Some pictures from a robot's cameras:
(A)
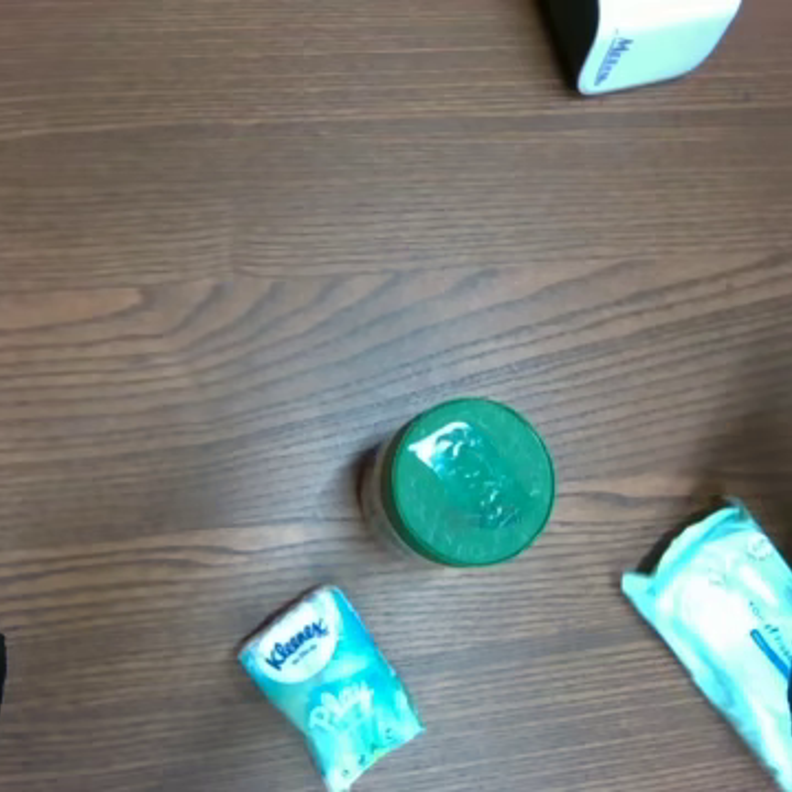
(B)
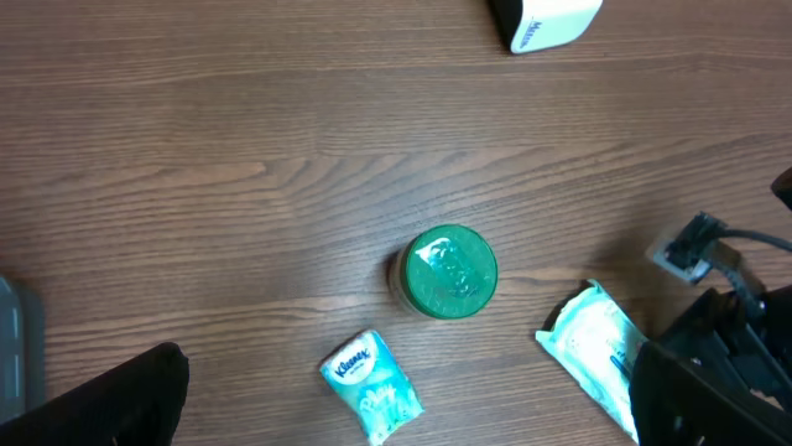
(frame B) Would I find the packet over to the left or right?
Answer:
right
